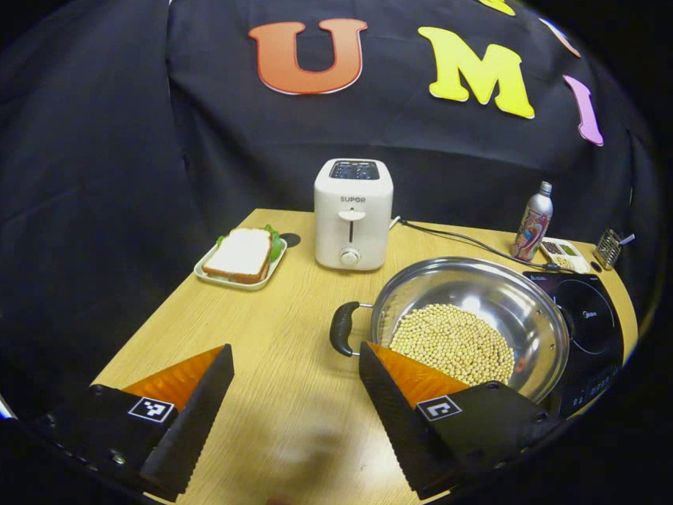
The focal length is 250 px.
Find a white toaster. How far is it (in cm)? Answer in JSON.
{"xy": [353, 185], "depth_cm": 33.4}
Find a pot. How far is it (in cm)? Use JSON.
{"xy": [469, 283], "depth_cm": 27.9}
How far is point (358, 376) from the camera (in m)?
0.232
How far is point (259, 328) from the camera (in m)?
0.300
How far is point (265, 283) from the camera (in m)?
0.365
